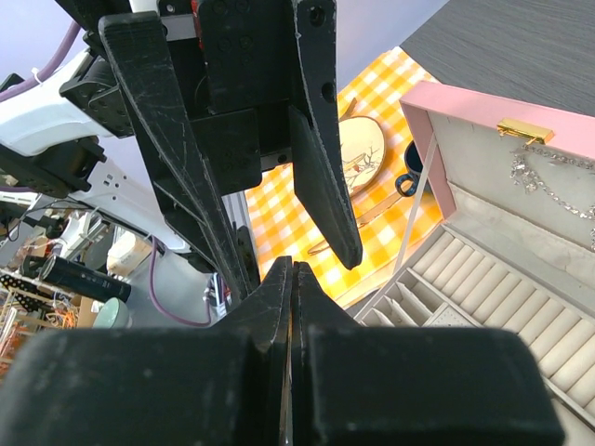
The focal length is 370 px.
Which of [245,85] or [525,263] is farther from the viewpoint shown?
[525,263]

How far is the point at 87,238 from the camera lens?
1458mm

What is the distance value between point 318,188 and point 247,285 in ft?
0.189

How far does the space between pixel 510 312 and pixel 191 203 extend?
313 millimetres

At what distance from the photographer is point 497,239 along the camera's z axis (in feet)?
1.185

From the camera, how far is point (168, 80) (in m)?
0.145

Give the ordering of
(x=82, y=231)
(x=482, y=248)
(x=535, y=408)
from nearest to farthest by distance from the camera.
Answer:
(x=535, y=408) → (x=482, y=248) → (x=82, y=231)

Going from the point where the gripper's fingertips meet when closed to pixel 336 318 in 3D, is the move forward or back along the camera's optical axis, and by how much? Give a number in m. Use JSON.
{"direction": "back", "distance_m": 0.065}

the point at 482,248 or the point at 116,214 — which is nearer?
the point at 482,248

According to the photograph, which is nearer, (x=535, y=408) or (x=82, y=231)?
(x=535, y=408)

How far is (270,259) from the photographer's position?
0.682 meters

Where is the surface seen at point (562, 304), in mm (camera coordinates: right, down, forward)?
(228, 71, 311)

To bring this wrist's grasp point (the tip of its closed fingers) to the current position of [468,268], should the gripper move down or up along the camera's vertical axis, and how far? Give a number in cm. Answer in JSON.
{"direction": "down", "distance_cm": 3.0}

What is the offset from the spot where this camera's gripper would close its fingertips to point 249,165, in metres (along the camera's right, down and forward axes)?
(-0.025, -0.050, 0.057)

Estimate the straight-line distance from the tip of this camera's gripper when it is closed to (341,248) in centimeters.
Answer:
3.1

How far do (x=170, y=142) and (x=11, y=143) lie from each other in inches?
13.75

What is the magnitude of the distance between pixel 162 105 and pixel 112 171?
1.326 ft

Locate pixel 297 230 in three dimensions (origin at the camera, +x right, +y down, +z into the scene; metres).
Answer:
(-0.003, 0.016, 0.675)

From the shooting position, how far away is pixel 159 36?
0.457ft

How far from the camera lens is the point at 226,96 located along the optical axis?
6.84 inches

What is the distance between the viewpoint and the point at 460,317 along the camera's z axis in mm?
354

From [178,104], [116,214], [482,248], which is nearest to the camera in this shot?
[178,104]

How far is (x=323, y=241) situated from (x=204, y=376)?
0.590m

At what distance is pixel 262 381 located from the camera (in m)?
0.050

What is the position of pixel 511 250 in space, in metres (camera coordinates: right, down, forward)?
(0.205, 0.027, 0.347)

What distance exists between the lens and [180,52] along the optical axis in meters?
0.159

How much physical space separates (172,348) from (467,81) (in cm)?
67.2
